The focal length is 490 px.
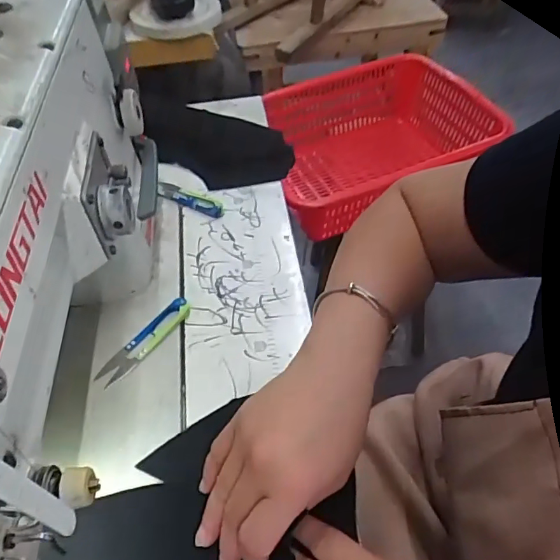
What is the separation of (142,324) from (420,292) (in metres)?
0.256

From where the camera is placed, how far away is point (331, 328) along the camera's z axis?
0.336 meters

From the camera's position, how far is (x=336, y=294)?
351 millimetres

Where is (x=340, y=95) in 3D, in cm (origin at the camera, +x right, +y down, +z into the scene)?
(12.1, -36.7, 97.9)

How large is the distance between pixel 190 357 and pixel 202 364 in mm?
14

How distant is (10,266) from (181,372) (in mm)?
217

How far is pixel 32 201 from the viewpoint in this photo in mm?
262

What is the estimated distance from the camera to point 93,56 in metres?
0.405

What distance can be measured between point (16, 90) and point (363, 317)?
25.7 cm

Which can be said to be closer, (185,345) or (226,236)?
(185,345)

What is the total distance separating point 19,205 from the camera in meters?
0.251

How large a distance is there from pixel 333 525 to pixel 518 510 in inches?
4.29

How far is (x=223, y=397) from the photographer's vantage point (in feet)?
1.332

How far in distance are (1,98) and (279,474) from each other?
0.866 feet

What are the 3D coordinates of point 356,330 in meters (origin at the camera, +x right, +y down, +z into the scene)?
(0.052, 0.034, 0.331)

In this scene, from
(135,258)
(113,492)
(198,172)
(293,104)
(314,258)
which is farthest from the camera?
(314,258)

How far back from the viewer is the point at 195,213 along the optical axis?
1.798 ft

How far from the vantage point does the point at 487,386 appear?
0.496m

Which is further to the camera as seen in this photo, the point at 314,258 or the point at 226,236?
the point at 314,258

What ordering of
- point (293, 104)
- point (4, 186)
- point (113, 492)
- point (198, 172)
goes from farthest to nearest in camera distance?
point (293, 104)
point (198, 172)
point (113, 492)
point (4, 186)

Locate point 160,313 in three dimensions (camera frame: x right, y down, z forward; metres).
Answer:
(-0.112, 0.031, 0.461)

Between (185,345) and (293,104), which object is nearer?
(185,345)

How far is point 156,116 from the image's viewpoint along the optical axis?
60.6cm
